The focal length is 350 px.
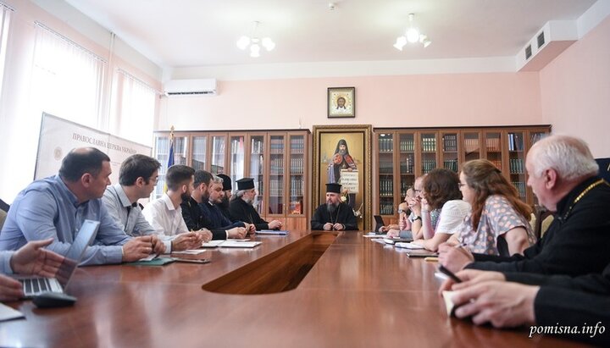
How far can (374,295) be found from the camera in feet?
3.35

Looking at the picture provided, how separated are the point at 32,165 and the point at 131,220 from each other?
2.58m

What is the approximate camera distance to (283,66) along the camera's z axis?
6312 mm

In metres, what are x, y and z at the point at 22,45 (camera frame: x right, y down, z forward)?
(-3.10, -1.41, 3.80)

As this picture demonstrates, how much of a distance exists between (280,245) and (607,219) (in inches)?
71.0

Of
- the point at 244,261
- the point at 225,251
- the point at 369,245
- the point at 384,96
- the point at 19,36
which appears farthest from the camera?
the point at 384,96

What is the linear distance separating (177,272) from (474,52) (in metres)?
6.01

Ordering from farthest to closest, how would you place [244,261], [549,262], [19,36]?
[19,36]
[244,261]
[549,262]

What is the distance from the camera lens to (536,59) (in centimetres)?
531

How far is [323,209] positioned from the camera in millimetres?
5309

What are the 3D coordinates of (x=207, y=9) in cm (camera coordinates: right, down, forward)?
(-126, -214, 451)

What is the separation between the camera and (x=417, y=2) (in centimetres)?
426

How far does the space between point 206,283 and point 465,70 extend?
6091mm

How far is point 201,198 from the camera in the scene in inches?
135

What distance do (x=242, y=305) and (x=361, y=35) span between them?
197 inches

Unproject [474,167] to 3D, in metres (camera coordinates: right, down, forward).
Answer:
(0.93, -0.04, 1.91)

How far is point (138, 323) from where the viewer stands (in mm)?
756

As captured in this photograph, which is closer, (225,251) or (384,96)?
(225,251)

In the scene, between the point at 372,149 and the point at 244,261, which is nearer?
the point at 244,261

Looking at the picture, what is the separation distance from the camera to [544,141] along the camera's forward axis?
1183 millimetres

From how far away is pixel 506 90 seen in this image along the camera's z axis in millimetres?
5828

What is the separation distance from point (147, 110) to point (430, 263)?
19.0ft

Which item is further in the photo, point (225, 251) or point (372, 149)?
point (372, 149)
